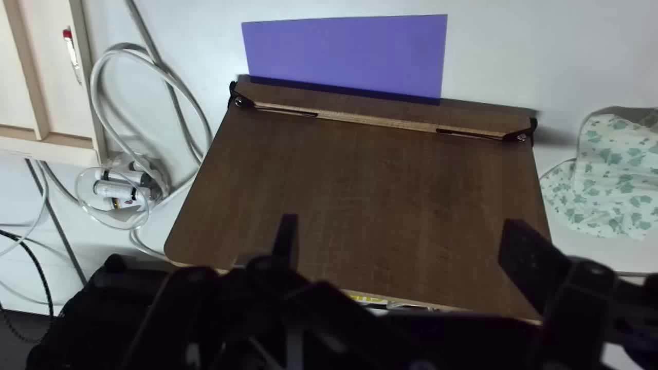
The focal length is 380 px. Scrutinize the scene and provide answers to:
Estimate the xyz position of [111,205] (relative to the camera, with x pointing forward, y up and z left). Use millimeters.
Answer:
(620, -31, 360)

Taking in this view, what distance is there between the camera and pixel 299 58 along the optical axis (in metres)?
0.49

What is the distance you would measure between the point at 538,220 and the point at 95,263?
2.627 ft

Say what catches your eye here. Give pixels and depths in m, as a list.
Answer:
- red-tipped stick (72, 51): 0.514 m
- tray (46, 150): 0.593 m

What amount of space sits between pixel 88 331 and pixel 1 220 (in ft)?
0.92

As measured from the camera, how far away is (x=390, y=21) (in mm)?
458

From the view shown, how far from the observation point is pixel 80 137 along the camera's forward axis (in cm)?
59.5

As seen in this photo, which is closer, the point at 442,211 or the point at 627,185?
the point at 442,211

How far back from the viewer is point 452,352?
0.274ft

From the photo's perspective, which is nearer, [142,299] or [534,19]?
[534,19]

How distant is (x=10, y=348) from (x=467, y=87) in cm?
112.0

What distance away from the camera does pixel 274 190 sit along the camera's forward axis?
42.7 centimetres

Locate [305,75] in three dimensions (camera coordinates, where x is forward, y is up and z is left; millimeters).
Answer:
(505, 149, 34)

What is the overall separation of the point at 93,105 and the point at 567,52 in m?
0.64

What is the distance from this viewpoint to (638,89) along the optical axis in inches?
18.38

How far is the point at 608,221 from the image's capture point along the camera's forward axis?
532 mm

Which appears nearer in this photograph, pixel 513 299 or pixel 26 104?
pixel 513 299

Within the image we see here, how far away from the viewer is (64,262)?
77.6 cm
